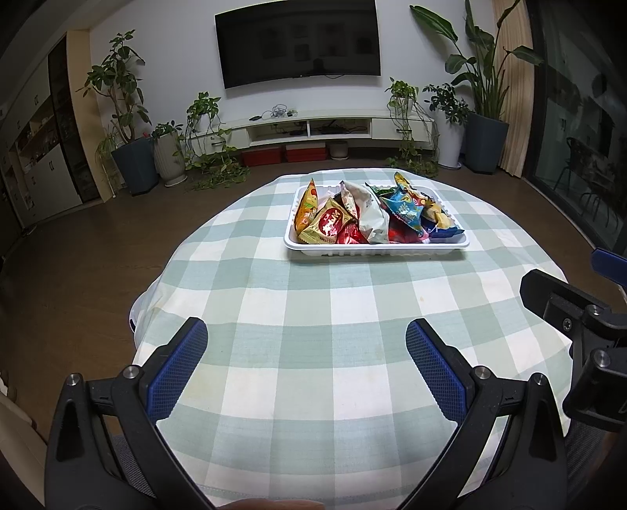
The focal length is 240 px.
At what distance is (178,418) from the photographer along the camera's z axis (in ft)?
0.56

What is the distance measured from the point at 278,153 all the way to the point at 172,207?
0.99 metres

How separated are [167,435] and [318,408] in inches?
6.08

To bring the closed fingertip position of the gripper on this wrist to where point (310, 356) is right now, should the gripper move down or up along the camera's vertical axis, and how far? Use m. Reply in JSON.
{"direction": "down", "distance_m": 0.071}

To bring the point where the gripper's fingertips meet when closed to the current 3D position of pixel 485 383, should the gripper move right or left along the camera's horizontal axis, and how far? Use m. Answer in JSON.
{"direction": "right", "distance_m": 0.060}

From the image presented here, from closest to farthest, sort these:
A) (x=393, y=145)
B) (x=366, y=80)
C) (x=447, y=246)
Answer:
(x=447, y=246) < (x=366, y=80) < (x=393, y=145)

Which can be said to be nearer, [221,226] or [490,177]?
[221,226]

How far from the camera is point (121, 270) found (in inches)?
44.42

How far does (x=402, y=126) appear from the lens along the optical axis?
1.59m

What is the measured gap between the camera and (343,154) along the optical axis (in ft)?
6.37

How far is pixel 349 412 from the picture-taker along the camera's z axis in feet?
0.59

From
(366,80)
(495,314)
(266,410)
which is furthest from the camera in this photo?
(366,80)

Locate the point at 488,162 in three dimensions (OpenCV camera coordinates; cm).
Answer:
(164.1, -80.0, 161.1)

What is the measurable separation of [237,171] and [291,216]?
1705 mm

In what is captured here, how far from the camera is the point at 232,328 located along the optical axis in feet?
0.85

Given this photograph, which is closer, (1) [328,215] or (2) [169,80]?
(1) [328,215]

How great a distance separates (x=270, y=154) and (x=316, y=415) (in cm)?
205.2

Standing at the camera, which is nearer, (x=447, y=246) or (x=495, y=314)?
(x=495, y=314)

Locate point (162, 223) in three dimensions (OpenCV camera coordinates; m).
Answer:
(-0.995, -0.196, 1.465)

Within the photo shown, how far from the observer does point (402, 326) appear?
24.3 centimetres

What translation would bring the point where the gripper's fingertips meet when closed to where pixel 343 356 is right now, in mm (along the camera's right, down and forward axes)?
(38, 70, 95)

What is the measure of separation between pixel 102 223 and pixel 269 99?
1931 millimetres

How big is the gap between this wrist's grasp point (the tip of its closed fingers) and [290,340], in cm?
12.9

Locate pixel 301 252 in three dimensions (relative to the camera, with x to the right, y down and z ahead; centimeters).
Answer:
(-0.6, 0.2, 35.1)

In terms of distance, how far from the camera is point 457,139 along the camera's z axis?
1587 mm

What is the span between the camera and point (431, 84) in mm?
1490

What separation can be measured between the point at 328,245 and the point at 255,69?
6.664 ft
